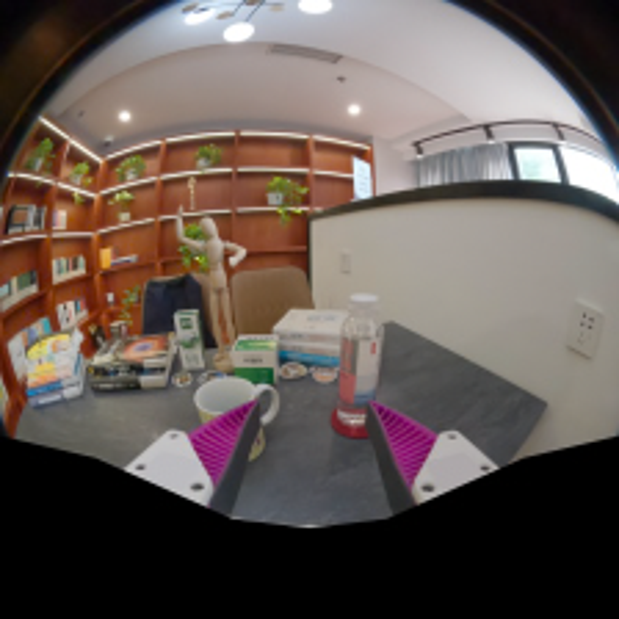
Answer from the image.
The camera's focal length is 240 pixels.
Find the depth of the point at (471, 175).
1.82 meters
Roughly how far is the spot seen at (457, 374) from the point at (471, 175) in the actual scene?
2.48 meters
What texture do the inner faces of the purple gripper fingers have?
Ridged, with parallel ribs.
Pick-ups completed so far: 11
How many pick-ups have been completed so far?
11 pick-ups have been completed so far.
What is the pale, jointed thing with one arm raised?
It is a wooden artist's mannequin.
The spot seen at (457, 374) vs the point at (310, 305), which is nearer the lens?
the spot seen at (457, 374)
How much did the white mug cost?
Can't tell from the photo.
